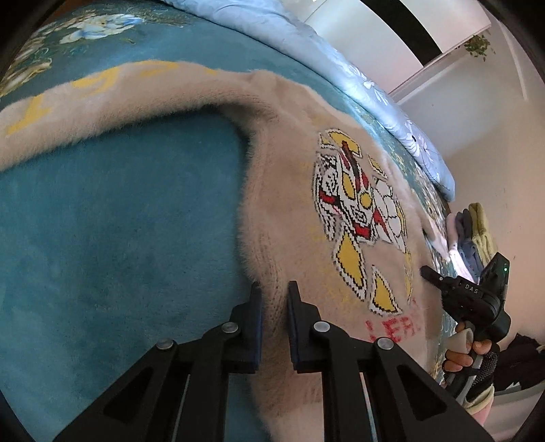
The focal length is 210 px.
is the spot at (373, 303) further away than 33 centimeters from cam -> No
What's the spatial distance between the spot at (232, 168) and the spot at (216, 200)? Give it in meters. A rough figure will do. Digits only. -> 0.04
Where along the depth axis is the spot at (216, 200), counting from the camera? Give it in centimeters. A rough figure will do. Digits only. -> 14
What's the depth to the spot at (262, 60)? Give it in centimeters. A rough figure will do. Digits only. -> 30
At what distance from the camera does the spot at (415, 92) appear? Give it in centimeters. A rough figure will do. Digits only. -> 215
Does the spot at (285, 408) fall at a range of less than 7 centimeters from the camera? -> No
